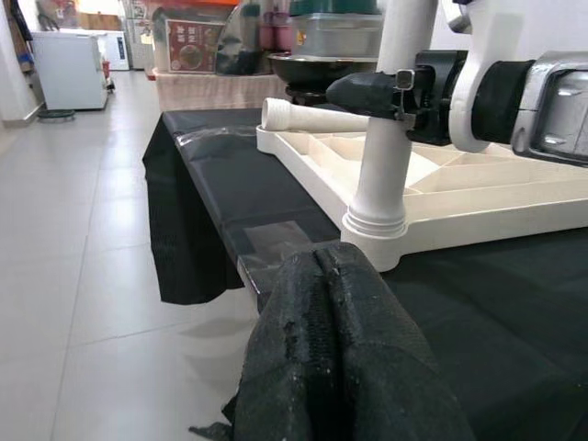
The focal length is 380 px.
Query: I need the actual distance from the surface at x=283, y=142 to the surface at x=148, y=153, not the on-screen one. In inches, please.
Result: 18.6 inches.
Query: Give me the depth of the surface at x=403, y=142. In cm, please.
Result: 28.6 centimeters.
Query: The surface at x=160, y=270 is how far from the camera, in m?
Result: 1.021 meters.
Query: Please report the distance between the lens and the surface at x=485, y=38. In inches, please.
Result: 8.6 inches.
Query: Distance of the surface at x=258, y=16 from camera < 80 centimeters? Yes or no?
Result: No.
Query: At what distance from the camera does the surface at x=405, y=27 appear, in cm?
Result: 26.3 centimeters.
